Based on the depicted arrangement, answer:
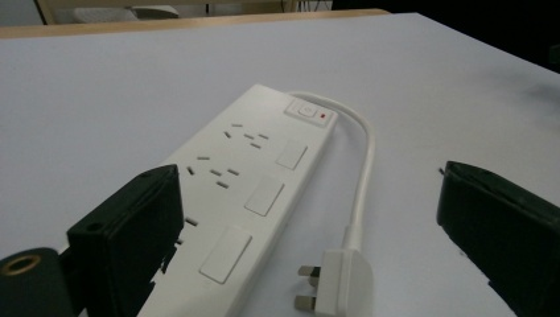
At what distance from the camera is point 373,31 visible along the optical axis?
52.7 centimetres

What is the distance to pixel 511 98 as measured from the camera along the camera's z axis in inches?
15.42

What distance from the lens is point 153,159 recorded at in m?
0.22

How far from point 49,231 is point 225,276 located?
0.11 metres

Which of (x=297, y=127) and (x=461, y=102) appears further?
(x=461, y=102)

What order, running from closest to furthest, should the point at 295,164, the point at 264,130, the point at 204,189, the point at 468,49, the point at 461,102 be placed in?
the point at 204,189 < the point at 295,164 < the point at 264,130 < the point at 461,102 < the point at 468,49

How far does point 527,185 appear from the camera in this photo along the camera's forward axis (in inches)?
10.16

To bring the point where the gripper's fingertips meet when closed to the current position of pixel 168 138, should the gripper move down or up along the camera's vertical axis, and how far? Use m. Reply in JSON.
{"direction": "up", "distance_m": 0.025}

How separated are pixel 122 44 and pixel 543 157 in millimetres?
490

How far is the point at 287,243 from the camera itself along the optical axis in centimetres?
18.2

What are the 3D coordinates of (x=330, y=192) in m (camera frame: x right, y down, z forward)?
(0.039, 0.026, 0.219)

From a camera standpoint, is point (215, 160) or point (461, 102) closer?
point (215, 160)

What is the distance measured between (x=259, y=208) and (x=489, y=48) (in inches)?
24.19

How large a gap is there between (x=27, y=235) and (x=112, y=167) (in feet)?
0.21

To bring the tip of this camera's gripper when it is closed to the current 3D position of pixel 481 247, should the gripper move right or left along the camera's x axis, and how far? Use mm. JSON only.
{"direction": "right", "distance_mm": 44}

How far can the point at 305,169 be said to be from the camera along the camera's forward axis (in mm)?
200

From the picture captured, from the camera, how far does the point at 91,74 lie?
0.29m

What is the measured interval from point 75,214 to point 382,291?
0.629 feet

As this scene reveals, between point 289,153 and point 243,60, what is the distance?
0.21m

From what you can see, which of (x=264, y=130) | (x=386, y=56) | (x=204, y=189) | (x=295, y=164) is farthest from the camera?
(x=386, y=56)

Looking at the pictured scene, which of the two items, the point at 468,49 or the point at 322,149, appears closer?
the point at 322,149

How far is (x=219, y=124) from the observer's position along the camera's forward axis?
0.726 ft

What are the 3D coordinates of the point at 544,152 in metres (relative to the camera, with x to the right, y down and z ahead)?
(0.281, -0.007, 0.302)

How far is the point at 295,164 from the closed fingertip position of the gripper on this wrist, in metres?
0.09

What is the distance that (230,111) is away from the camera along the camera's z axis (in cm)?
23.6

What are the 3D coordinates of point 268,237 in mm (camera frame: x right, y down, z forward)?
(-6, 43, 157)

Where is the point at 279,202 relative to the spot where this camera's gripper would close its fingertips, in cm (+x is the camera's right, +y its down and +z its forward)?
(-1.0, 1.9, 6.2)
